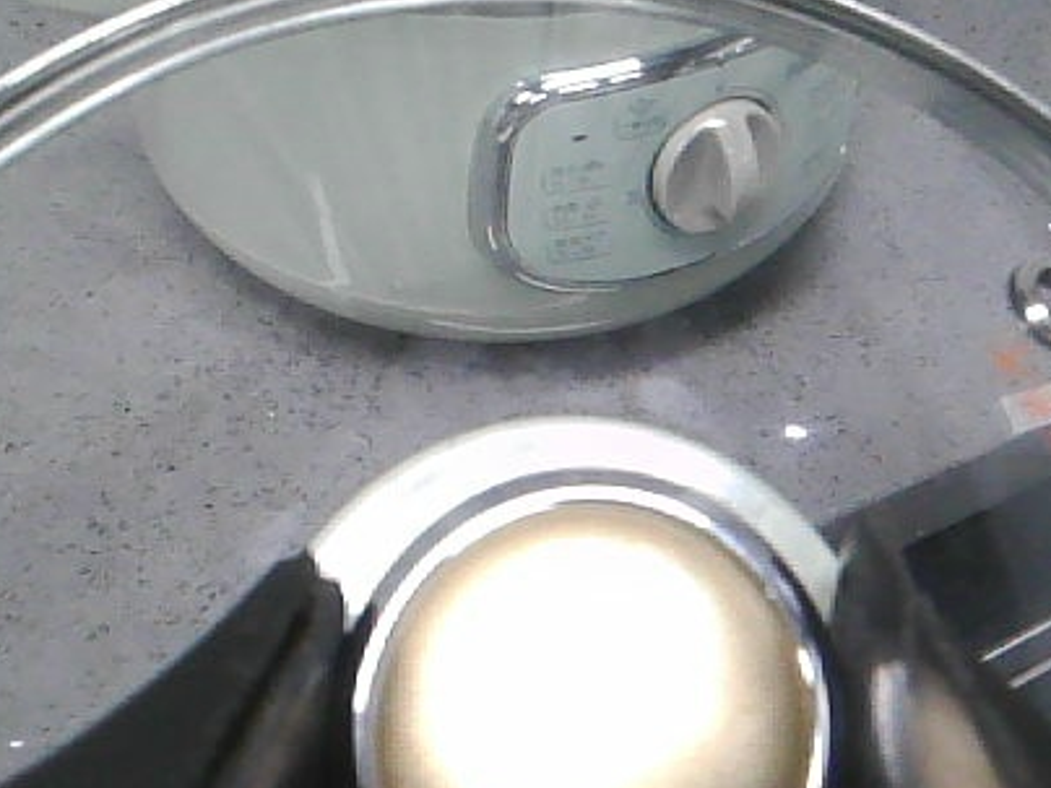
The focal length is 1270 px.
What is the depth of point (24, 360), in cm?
40.0
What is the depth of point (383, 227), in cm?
34.6
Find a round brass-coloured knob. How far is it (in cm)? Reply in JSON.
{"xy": [591, 706], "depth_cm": 10.5}
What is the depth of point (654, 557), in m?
0.112
